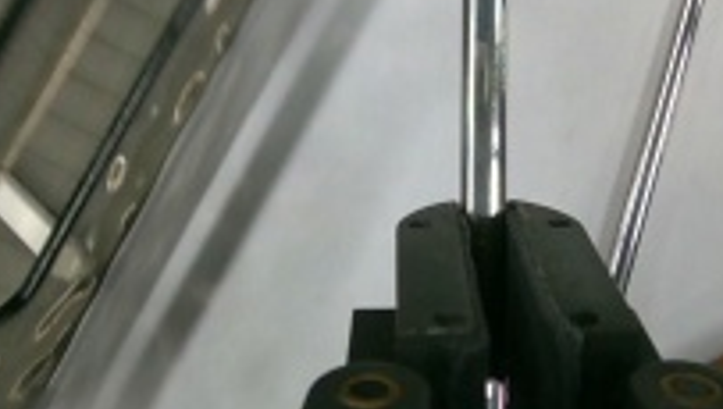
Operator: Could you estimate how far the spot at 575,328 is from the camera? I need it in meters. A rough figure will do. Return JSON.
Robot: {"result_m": 0.07}
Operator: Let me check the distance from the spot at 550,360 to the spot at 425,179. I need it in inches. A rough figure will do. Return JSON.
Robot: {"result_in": 4}
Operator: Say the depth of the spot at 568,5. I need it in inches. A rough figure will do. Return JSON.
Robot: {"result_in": 7}
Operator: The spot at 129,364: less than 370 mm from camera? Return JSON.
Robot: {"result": true}
